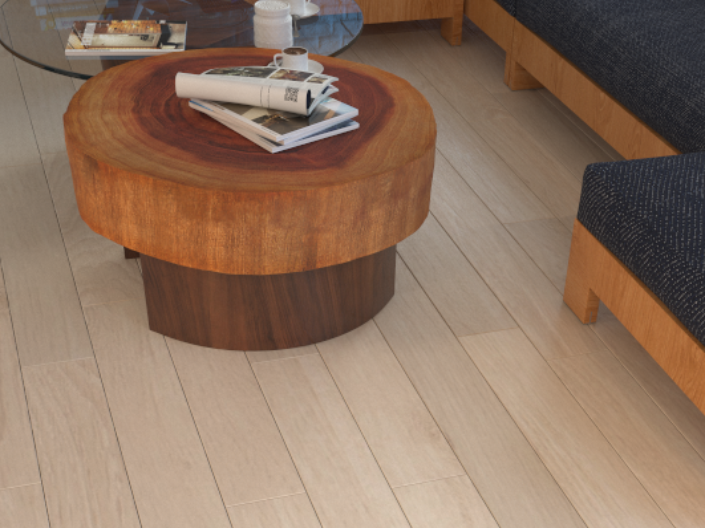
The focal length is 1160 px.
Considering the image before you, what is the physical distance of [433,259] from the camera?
132 inches

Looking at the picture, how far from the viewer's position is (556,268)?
3.31 m

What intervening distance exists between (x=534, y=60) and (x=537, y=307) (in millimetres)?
1376

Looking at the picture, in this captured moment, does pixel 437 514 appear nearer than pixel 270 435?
Yes

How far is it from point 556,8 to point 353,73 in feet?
3.49

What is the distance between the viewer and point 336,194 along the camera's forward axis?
270 centimetres

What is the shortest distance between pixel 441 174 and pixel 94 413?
5.14 ft

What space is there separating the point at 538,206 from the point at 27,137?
167cm

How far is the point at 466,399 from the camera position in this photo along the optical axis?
8.99 feet

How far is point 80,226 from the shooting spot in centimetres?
349

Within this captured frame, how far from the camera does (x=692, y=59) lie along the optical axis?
11.4ft

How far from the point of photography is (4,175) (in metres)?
3.77

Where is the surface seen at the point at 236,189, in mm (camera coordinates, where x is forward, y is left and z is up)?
(2656, 249, 154)

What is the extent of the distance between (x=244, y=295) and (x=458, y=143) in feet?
4.66

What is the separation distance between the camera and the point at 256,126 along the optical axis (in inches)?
111

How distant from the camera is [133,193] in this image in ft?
9.03

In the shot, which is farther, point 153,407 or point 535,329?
point 535,329

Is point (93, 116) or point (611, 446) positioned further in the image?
point (93, 116)

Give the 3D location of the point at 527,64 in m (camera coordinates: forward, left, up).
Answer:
(4.30, -0.61, 0.67)

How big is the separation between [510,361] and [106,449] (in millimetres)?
1003

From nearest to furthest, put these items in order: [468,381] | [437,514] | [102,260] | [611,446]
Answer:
1. [437,514]
2. [611,446]
3. [468,381]
4. [102,260]

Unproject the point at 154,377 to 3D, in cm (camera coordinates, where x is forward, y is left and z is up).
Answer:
(281, 47, -27)

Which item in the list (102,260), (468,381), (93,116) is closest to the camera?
(468,381)
